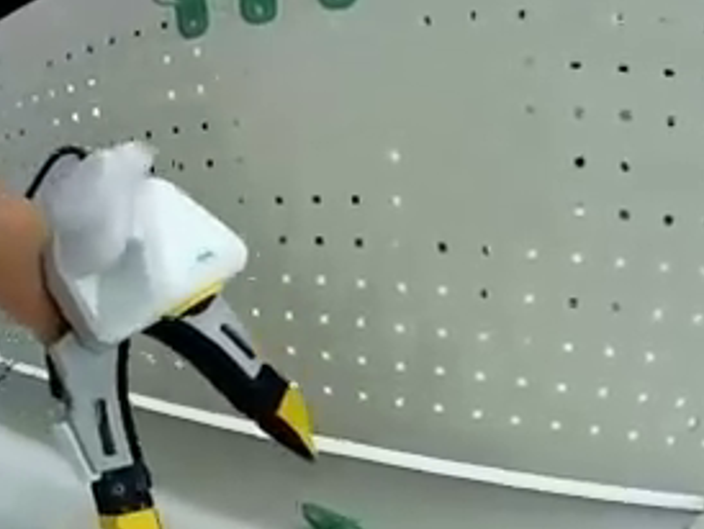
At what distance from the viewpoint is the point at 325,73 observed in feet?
1.01

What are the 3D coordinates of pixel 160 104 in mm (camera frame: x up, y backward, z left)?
(116, -355, 130)

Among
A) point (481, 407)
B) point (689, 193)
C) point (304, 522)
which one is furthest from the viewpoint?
point (481, 407)

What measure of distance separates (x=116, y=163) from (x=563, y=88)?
222 mm

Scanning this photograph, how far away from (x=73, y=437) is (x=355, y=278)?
0.19m

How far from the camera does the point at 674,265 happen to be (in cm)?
26.2

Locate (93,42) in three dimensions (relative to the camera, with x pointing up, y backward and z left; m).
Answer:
(0.179, -0.362, 0.189)

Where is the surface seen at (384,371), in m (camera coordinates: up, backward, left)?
(-0.068, -0.347, -0.022)

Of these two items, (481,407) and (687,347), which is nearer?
(687,347)

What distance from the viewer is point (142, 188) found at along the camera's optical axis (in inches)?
8.14

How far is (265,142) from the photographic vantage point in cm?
33.5

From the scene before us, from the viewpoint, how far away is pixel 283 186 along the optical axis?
339mm

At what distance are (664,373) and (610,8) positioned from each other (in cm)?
20.0

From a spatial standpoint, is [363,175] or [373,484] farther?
[373,484]

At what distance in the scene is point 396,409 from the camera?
0.35 meters

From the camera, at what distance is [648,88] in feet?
0.81

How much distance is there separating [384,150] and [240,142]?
96 millimetres

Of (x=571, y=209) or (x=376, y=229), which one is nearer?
(x=571, y=209)

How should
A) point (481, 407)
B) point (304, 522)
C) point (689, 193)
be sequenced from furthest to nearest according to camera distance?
1. point (481, 407)
2. point (304, 522)
3. point (689, 193)

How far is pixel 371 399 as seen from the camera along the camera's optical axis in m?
0.36

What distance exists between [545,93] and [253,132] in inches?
7.08

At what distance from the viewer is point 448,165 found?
0.979 ft

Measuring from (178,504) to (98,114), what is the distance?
0.974ft
